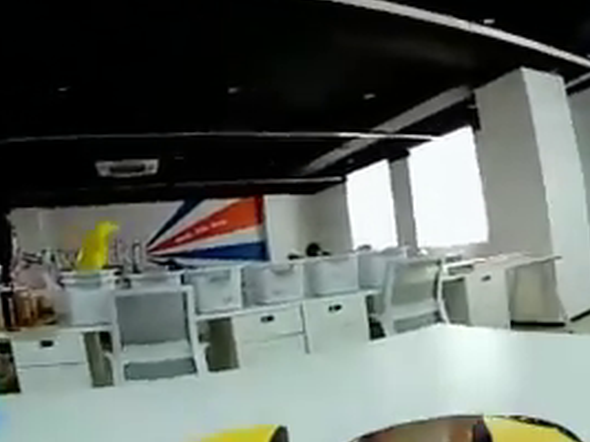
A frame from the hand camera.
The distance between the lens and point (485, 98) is 442 centimetres.
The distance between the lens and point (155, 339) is 226 centimetres.
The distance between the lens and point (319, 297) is 264 centimetres.
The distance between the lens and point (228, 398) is 83 centimetres.
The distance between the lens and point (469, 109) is 513 centimetres.
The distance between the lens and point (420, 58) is 400 centimetres.
